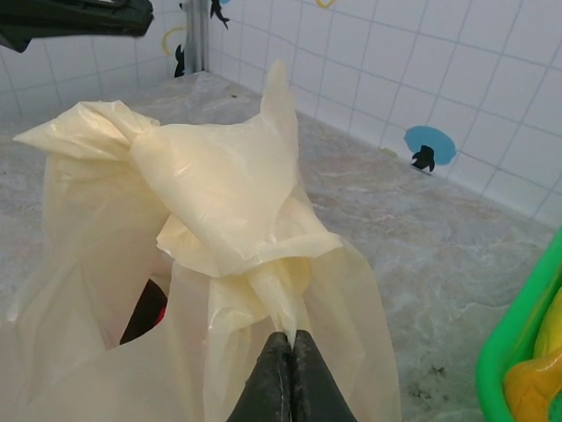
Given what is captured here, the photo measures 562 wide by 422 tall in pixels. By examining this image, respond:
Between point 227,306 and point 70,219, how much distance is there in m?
0.076

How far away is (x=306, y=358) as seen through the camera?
0.252ft

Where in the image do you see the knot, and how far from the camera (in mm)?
[189, 178], 112 mm

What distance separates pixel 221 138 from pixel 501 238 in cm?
52.4

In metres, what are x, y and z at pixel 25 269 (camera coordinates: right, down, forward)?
(-0.267, 0.061, 0.424)

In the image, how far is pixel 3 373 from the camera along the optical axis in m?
0.314

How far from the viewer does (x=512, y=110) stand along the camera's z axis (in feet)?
1.872

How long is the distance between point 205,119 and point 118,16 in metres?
0.524

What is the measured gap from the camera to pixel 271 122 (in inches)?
5.20

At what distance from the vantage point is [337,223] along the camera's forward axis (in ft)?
1.745

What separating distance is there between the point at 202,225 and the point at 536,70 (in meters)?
0.589

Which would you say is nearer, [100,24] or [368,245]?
[100,24]

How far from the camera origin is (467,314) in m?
0.432

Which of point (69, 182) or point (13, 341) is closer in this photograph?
point (69, 182)

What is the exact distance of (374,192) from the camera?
0.598m

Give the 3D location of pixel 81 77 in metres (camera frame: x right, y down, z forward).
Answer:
(-0.386, -0.258, 0.780)

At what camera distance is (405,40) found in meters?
0.629

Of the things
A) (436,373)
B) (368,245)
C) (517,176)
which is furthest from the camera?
(517,176)
